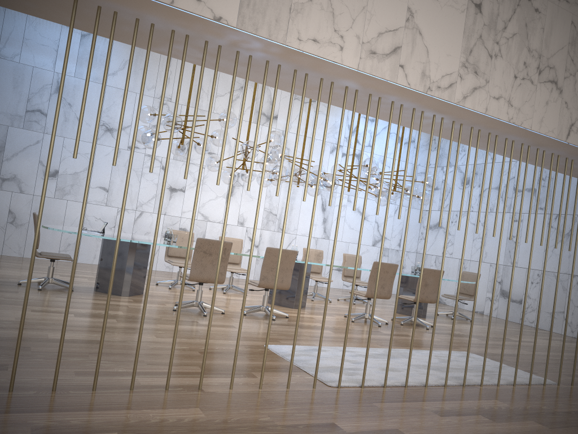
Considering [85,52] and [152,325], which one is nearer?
[152,325]

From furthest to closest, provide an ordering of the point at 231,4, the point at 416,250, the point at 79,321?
the point at 416,250
the point at 79,321
the point at 231,4

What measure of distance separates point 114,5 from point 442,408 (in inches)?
150

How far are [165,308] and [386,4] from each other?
4.62 meters

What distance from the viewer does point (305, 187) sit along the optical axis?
3.93 meters

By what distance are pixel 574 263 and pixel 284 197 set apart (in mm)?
7770

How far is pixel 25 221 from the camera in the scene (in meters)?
9.89

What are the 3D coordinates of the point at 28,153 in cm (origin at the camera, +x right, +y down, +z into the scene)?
(-514, -124, 988)

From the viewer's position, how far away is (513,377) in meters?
5.46

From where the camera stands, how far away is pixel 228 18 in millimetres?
3309

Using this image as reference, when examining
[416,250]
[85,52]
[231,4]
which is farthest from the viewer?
[416,250]

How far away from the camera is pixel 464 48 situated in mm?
4286

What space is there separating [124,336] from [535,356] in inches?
224

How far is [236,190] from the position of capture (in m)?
11.9

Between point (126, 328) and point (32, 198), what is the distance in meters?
6.05

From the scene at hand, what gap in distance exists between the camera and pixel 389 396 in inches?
161

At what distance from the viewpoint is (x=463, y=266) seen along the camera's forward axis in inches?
508

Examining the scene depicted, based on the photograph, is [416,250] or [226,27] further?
[416,250]

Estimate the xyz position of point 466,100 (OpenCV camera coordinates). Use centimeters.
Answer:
(153, -100, 432)

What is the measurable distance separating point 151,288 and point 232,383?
492cm

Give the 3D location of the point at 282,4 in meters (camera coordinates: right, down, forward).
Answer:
(-0.05, -1.48, 3.49)

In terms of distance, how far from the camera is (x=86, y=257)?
410 inches

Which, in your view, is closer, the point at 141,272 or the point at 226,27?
the point at 226,27
